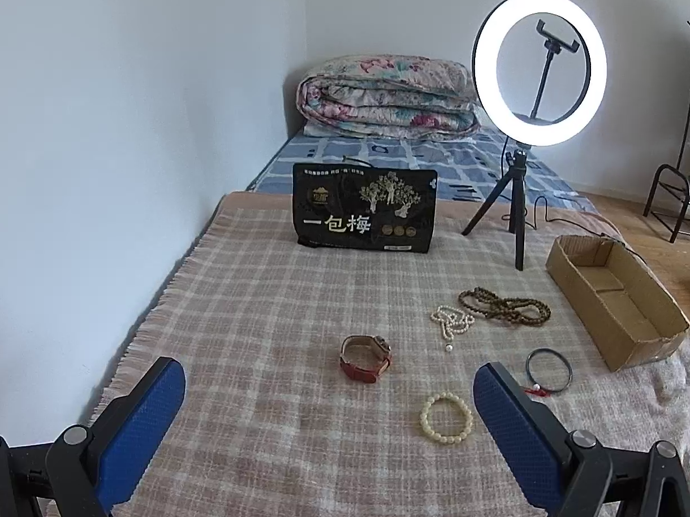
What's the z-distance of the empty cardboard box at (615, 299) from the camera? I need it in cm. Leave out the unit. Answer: 44.5
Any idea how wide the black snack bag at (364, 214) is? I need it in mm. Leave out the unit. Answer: 144
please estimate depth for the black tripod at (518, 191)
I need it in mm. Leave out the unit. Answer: 527
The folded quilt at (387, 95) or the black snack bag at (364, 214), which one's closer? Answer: black snack bag
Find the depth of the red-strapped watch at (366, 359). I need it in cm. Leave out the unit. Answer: 40.2
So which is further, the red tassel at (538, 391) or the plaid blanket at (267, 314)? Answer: plaid blanket
